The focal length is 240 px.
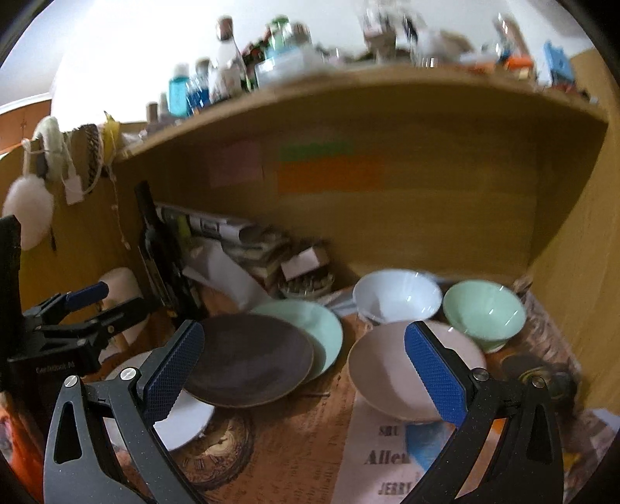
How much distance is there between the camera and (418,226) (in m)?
0.399

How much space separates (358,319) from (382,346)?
10.9cm

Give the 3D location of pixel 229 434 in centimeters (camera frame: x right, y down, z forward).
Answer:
(-8.2, 19.9, 20.6)

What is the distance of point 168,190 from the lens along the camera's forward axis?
1.604 feet

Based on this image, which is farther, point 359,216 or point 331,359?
point 359,216

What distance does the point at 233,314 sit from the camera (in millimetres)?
384

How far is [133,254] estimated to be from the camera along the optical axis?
405 millimetres

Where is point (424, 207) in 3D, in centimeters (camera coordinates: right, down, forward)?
(21.5, -8.8, 38.1)

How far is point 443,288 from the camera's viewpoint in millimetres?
401

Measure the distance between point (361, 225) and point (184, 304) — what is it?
354mm

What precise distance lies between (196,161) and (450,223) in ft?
1.878

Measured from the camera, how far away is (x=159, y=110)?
1.013 ft

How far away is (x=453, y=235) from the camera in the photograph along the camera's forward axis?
1.236 feet

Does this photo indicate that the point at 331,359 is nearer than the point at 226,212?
Yes

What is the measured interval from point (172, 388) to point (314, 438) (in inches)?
7.81

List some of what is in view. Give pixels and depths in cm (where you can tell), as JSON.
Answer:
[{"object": "brown plate", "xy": [248, 361], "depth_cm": 30.3}, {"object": "printed mat", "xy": [380, 458]}]

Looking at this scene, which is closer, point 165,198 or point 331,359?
point 331,359

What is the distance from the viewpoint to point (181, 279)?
37.1cm
